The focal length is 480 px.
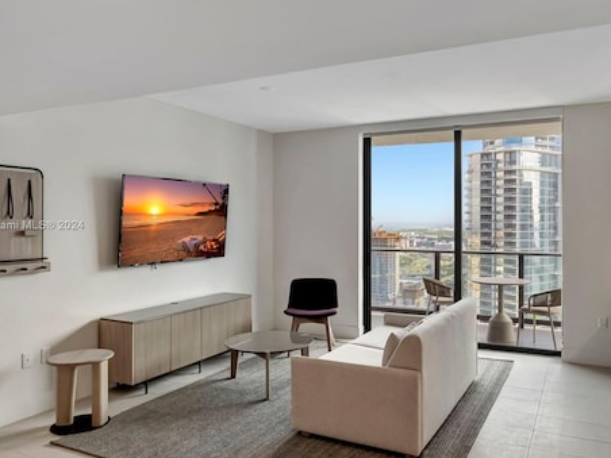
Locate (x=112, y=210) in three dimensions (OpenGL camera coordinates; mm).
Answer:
(-1767, 176, -4567)

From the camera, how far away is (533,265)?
565 centimetres

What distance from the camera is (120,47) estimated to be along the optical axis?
224 cm

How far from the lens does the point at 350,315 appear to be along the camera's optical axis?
20.3 feet

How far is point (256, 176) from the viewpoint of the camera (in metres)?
6.42

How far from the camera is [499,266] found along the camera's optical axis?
5776 millimetres

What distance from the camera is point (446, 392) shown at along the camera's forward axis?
3406mm

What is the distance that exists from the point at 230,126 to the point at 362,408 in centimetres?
398

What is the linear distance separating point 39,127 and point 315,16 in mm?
3017

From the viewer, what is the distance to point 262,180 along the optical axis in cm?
655

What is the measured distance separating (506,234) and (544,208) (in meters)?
0.53

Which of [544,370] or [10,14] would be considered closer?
[10,14]

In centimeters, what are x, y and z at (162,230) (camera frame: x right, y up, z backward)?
(-141, -1, -490)

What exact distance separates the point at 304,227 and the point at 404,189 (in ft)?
4.70

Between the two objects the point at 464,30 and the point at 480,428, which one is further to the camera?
the point at 480,428

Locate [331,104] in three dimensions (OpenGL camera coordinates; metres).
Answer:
(0.29, 1.31, -5.02)

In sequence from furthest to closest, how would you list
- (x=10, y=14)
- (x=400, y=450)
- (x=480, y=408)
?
(x=480, y=408) → (x=400, y=450) → (x=10, y=14)

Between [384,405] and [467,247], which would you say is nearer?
[384,405]

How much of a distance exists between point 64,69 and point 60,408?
8.02 ft

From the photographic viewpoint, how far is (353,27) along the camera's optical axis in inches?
76.4

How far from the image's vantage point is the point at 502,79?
13.0 ft

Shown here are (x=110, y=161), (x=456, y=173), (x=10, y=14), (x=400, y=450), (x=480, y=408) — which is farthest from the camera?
(x=456, y=173)

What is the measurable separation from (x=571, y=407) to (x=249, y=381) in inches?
110
